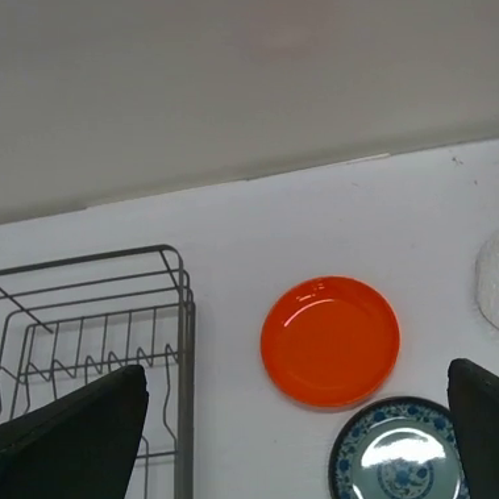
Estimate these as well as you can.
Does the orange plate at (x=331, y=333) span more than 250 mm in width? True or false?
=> False.
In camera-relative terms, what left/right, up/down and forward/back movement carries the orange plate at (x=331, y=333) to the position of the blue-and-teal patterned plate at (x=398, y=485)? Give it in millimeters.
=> Right by 63 mm, down by 142 mm and back by 79 mm.
